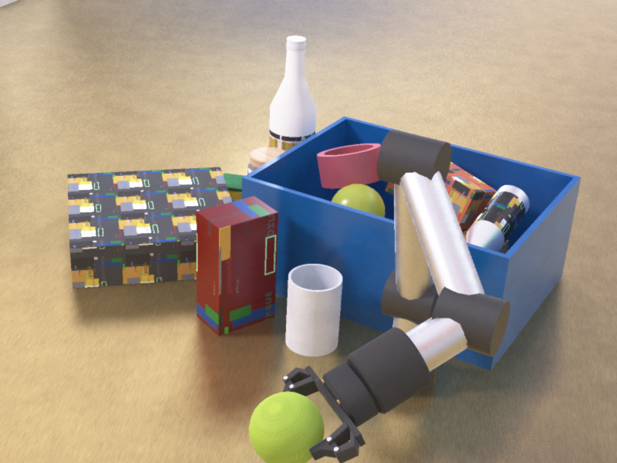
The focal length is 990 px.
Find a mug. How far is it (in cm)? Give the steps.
Location: (313, 309)
Opposite edges: (311, 356), (316, 264)
Apparent size = sqrt((316 - 311)^2 + (356 - 264)^2) = 92 px
True size: about 12.3 cm
Distance = focal length * true size / apparent size = 990 * 12.3 / 92 = 132.4 cm
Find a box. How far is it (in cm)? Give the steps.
Location: (236, 264)
Opposite edges: (237, 201), (237, 329)
Apparent size = 329 - 201 = 128 px
True size: about 17.8 cm
Distance = focal length * true size / apparent size = 990 * 17.8 / 128 = 137.7 cm
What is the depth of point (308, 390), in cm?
101.0
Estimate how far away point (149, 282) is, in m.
1.459
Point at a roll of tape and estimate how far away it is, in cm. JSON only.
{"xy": [348, 165], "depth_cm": 144.5}
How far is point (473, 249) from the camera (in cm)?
124.7
